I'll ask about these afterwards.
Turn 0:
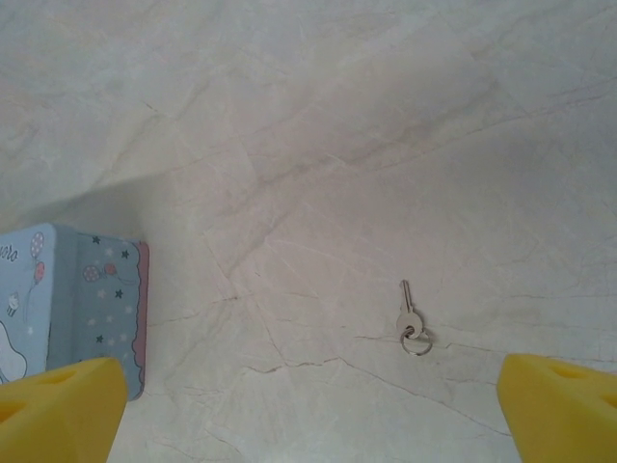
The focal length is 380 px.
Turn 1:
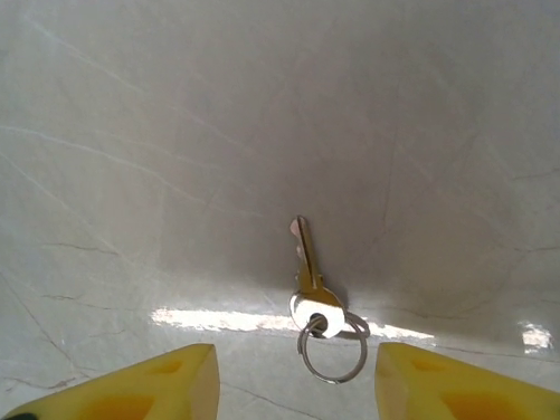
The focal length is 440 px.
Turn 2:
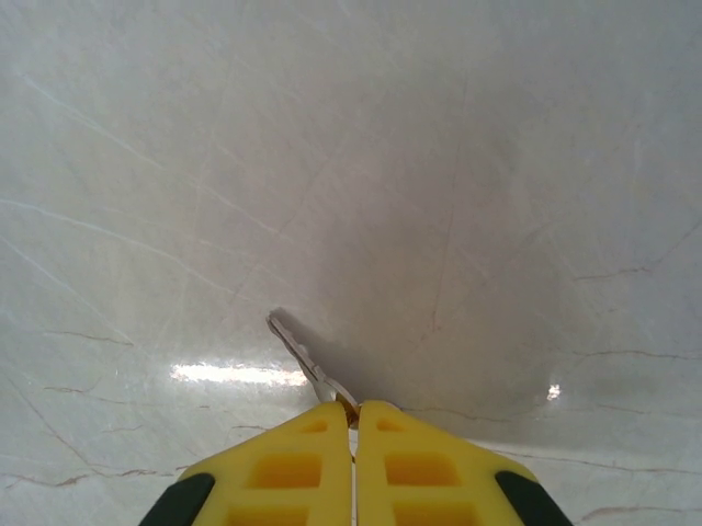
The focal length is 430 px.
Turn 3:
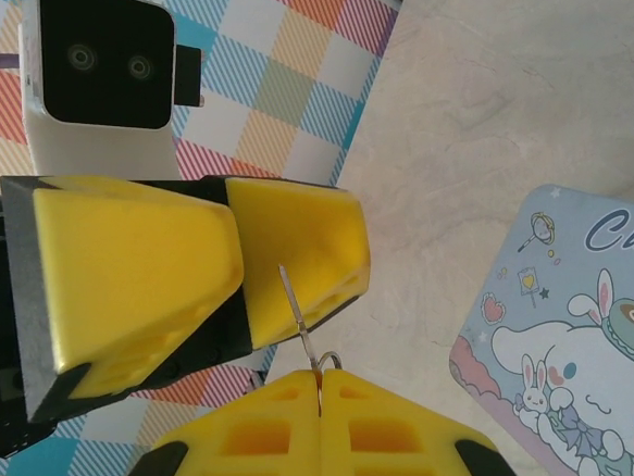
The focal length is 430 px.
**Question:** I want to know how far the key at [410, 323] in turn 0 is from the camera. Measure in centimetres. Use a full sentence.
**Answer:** The image puts the key at [410, 323] in turn 0 at a depth of 19.9 cm.

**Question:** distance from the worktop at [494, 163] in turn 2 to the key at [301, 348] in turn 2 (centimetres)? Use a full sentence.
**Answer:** The distance of the worktop at [494, 163] in turn 2 from the key at [301, 348] in turn 2 is about 5.5 cm.

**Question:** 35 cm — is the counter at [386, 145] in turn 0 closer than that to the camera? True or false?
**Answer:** true

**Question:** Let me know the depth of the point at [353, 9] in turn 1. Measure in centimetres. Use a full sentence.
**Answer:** The range from the camera to the point at [353, 9] in turn 1 is 8.7 cm.

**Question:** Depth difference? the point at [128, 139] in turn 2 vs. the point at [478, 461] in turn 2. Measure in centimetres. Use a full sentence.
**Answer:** The depth of the point at [128, 139] in turn 2 minus the depth of the point at [478, 461] in turn 2 comes out to 2.1 cm.

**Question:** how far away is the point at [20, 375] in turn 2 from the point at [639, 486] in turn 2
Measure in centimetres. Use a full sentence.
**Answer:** Taking depth into account, the point at [639, 486] in turn 2 and the point at [20, 375] in turn 2 are 15.1 cm apart.

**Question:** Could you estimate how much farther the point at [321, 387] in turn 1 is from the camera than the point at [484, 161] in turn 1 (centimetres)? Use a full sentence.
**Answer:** Compared with the point at [484, 161] in turn 1, the point at [321, 387] in turn 1 is farther from the lens by 2.6 cm.

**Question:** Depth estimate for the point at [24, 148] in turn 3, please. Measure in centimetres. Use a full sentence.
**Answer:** The depth of the point at [24, 148] in turn 3 is 58.6 cm.

